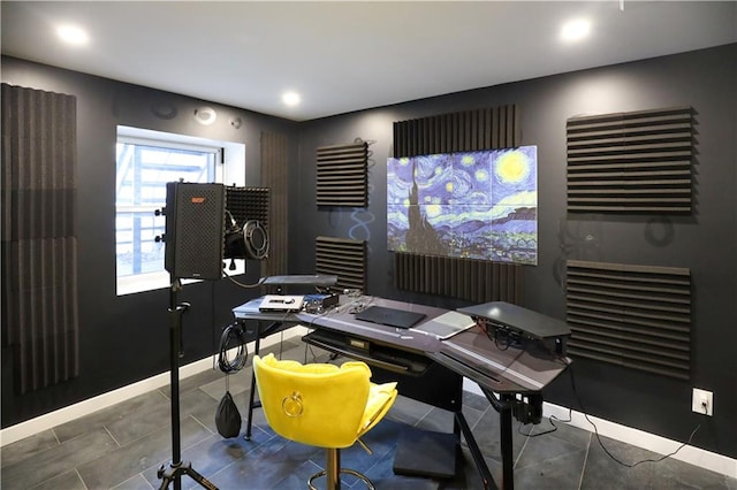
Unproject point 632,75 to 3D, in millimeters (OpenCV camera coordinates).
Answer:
(1646, -1058, 2346)

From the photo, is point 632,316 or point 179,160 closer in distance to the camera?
point 632,316

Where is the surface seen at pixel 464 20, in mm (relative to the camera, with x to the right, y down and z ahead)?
(479, -1121, 1876)

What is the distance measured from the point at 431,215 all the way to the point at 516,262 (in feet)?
2.61

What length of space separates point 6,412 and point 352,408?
2465 mm

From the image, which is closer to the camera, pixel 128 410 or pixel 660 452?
pixel 660 452

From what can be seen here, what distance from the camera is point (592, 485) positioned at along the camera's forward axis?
80.4 inches

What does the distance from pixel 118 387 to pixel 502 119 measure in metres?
3.55

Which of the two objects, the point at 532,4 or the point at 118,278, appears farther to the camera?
the point at 118,278

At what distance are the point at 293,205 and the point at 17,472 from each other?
2928 mm

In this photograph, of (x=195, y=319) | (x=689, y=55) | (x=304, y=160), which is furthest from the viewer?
(x=304, y=160)

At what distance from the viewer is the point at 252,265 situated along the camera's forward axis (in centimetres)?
383

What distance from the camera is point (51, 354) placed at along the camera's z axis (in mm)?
2512

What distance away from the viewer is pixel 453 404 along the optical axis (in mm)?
2336

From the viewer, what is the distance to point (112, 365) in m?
2.85

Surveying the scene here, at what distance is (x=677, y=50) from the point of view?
7.13ft

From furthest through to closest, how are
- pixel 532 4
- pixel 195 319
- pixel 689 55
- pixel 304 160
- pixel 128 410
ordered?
1. pixel 304 160
2. pixel 195 319
3. pixel 128 410
4. pixel 689 55
5. pixel 532 4

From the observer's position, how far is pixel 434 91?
303cm

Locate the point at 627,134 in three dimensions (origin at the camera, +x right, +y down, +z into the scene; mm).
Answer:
(1610, -692, 2346)

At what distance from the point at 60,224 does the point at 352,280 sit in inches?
91.7

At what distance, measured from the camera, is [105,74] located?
263 centimetres

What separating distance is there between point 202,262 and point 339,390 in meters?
0.90

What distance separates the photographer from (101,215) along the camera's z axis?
2.75 m
